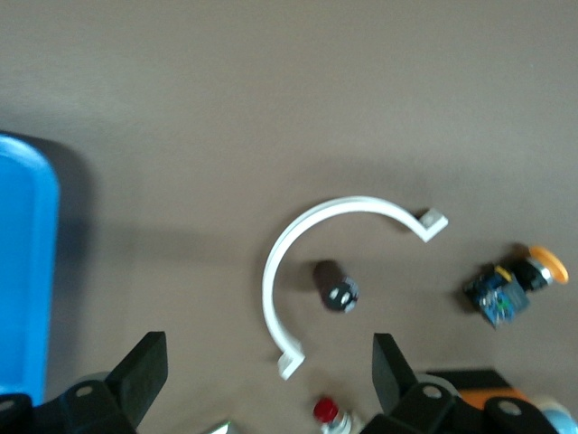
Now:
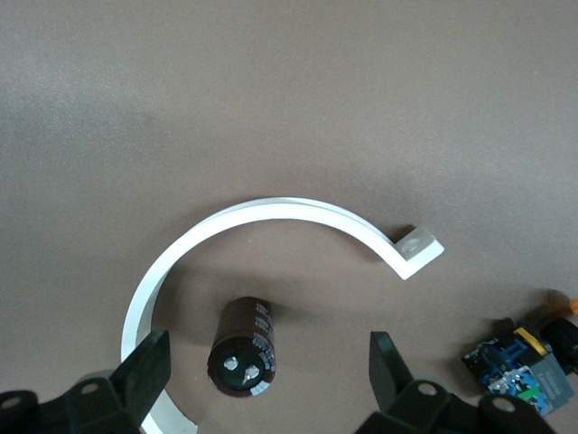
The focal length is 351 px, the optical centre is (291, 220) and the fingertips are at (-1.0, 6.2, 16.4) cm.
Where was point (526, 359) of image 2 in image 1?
[501, 285]
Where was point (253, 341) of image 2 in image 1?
[345, 280]
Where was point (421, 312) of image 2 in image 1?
[436, 262]
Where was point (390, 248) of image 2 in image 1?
[416, 223]
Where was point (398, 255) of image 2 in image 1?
[421, 227]
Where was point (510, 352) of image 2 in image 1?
[492, 282]
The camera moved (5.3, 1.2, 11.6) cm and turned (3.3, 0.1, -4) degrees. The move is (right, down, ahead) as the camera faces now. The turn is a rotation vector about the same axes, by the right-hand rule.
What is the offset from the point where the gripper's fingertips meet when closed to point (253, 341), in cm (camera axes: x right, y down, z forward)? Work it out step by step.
Match in image 1: (345, 280)
Lens distortion: small
Corrected for the turn = (345, 280) rotated by (-3.3, -0.1, 4) degrees = (340, 305)
Parallax in x = 340 - 253 = 87 px
Pixels from centre = 340 - 291 = 49 px
Depth = (focal length * move right - pixels from centre * move ahead) / parallax = (351 * 5.3 - 49 * 11.6) / 87 = (1860.3 - 568.4) / 87 = 1291.9 / 87 = 14.8 cm
Right of the camera = (x - centre x) * depth / focal length = (253 - 291) * 14.8 / 351 = -1.6 cm
Down from the camera = (y - centre y) * depth / focal length = (341 - 220) * 14.8 / 351 = 5.1 cm
Offset = (right, down, depth) - fingertips = (-1.6, 5.1, 14.8) - (-1.0, 6.2, 16.4) = (-0.6, -1.1, -1.6) cm
Would closing now pinch that exact spot? maybe
